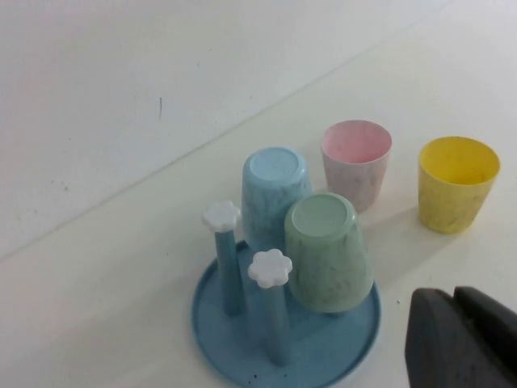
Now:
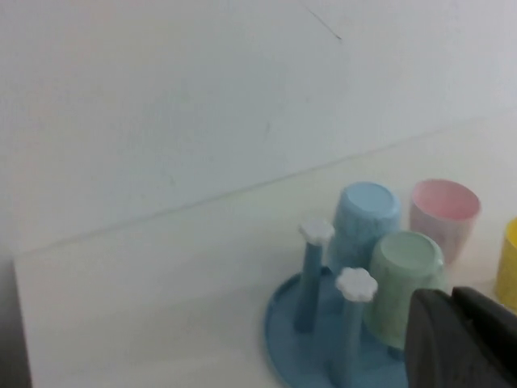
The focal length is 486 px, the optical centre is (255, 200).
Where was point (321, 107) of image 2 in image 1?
[211, 63]
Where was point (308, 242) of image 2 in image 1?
[215, 232]
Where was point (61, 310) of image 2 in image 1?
out of view
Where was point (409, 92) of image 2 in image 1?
[302, 28]
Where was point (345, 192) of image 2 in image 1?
[247, 165]
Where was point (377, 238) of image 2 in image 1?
[288, 206]
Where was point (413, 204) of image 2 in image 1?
[324, 155]
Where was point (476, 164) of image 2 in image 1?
[383, 91]
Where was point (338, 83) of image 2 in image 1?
[223, 33]
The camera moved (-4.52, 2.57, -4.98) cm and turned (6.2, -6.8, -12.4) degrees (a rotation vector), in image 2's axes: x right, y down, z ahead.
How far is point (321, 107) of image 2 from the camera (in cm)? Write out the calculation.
Match in image 1: (211, 63)
Lens distortion: small
With the camera's turn undone = (211, 63) rotated by (-6.2, 6.8, 12.4) degrees = (293, 118)
Shift in x = 293 - 321 = -28 px
Pixels from centre = 293 - 255 = 38 px
Depth = (focal length · move right - pixels from centre · move ahead) / shift = (486 · (-4.52) - 38 · (-4.98)) / (-28) = (-2196.72 - (-189.24)) / (-28) = -2007.48 / (-28) = 71.7 cm
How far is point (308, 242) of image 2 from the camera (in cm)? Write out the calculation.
Match in image 1: (215, 232)
Lens distortion: small
With the camera's turn undone = (215, 232) rotated by (-6.2, 6.8, 12.4) degrees = (261, 282)
Shift in x = 261 - 308 = -47 px
Pixels from centre = 261 - 255 = 6 px
Depth = (focal length · move right - pixels from centre · move ahead) / shift = (486 · (-4.52) - 6 · (-4.98)) / (-47) = (-2196.72 - (-29.88)) / (-47) = -2166.84 / (-47) = 46.1 cm
